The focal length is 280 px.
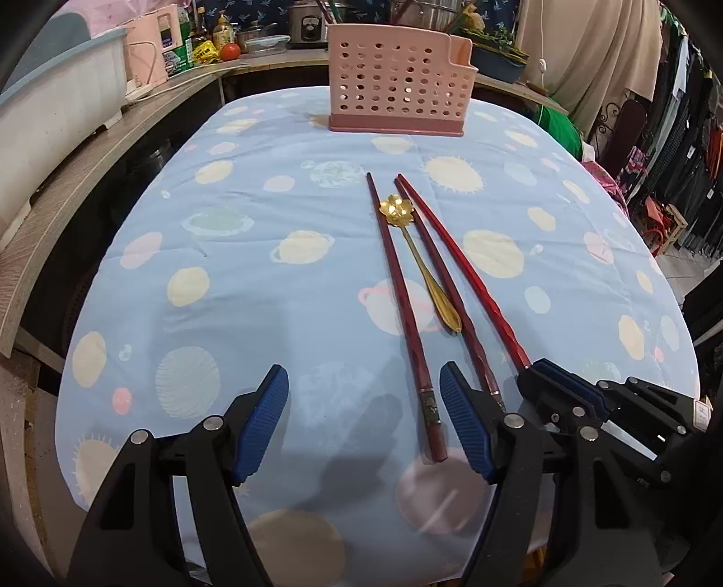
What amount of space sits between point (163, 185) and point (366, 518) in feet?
1.17

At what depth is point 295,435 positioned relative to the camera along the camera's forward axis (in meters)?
0.12

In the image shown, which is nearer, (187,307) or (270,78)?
(187,307)

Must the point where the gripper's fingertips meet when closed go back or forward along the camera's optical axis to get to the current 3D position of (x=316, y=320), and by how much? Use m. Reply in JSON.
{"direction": "forward", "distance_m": 0.033}

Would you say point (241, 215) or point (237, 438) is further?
point (241, 215)

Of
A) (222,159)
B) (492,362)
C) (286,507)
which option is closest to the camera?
(286,507)

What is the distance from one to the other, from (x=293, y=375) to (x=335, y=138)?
0.898 feet

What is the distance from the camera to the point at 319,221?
210mm

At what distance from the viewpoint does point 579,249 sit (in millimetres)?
214

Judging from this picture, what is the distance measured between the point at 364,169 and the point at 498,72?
2.782 ft

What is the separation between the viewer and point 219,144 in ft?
0.96

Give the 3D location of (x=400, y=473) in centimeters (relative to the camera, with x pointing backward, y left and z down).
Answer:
(-11.7, -1.9, 9.0)

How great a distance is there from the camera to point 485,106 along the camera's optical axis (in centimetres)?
46.0

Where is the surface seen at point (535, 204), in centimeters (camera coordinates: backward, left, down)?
(-24.6, -18.6, -9.5)

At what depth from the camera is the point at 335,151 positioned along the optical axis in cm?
27.5

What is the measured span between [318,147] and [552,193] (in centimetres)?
28.4

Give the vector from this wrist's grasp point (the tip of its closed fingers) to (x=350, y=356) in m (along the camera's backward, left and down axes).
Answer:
(-0.022, 0.006, 0.000)

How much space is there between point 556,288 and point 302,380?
7.89 inches

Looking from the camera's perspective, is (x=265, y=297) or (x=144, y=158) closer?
(x=265, y=297)

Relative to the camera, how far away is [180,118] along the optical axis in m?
0.47

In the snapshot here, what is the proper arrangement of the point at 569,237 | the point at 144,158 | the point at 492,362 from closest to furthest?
1. the point at 492,362
2. the point at 569,237
3. the point at 144,158

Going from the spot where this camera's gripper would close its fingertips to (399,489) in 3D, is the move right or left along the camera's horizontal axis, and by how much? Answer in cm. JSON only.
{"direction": "right", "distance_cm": 1.9}

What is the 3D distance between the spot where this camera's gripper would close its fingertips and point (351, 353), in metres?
0.02

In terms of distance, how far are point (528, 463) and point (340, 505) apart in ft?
0.31

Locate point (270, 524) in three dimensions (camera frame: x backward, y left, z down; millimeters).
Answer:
(-97, 46, 115)

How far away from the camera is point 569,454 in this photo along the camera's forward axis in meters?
0.06

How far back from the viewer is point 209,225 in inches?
8.07
